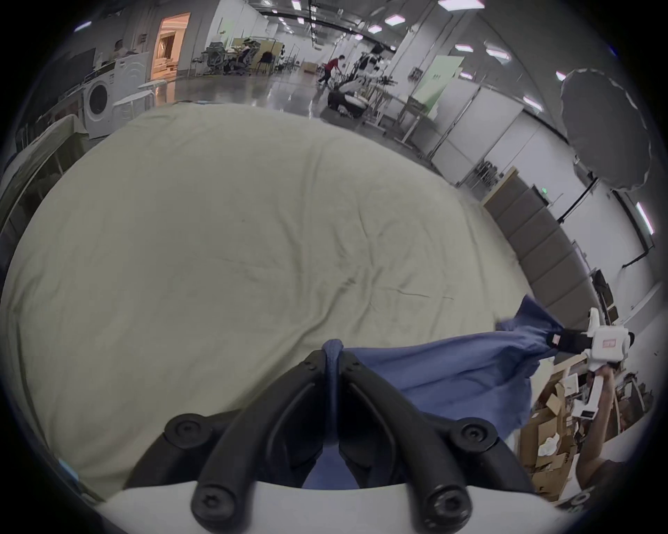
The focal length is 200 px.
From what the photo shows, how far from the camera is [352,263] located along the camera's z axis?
12.12 inches

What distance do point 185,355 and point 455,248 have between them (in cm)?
62.5

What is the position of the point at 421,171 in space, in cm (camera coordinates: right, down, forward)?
(42.3, -46.6, 82.4)

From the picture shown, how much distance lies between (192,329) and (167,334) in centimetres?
3.1

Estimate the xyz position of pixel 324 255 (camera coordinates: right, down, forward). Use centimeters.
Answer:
(-1.5, -1.9, 29.6)

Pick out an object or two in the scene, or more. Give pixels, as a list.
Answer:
- blue shirt (451, 365)

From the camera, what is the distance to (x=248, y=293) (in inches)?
8.63

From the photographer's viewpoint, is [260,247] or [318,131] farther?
[318,131]

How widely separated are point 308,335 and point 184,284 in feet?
0.526

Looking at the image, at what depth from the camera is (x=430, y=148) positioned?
2.886m

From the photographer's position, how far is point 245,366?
17.3 cm

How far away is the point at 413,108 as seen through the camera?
253.4cm

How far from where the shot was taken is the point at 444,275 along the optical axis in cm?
39.9

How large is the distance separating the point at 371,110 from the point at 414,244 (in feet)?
13.939

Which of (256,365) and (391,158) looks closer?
(256,365)

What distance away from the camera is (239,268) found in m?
0.232

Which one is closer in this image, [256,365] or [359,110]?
[256,365]

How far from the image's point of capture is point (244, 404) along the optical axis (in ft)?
0.500
